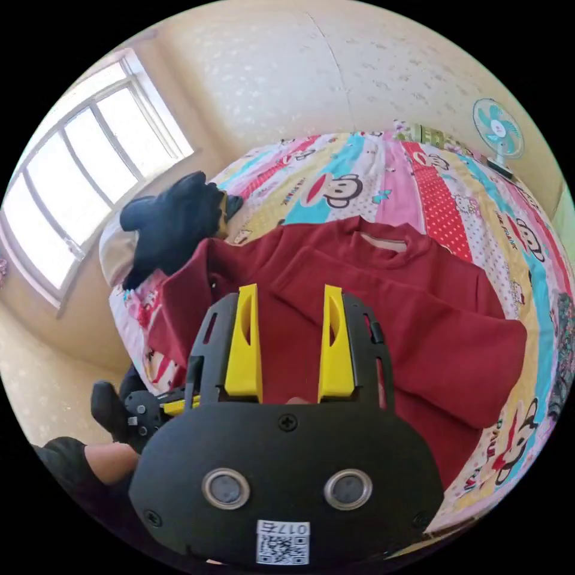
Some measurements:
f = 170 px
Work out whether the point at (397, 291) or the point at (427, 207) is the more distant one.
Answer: point at (427, 207)
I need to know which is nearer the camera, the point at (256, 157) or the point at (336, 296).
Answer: point at (336, 296)
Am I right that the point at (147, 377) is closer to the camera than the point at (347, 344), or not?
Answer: No
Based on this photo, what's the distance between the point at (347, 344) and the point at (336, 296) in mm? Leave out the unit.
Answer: 36
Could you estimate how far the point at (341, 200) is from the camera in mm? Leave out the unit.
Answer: 413
